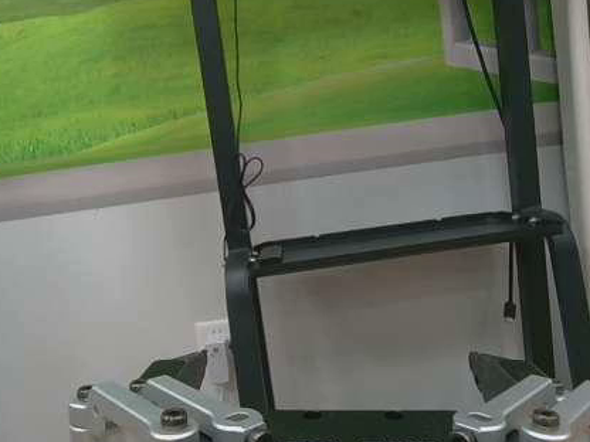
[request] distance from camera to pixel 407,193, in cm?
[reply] 109.0
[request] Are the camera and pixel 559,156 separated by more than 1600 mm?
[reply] no
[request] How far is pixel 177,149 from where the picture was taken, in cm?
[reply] 108.9
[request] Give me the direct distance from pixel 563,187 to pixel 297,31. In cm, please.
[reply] 60.0
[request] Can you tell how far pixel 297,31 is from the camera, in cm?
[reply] 106.0
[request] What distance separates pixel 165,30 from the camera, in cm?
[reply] 106.5
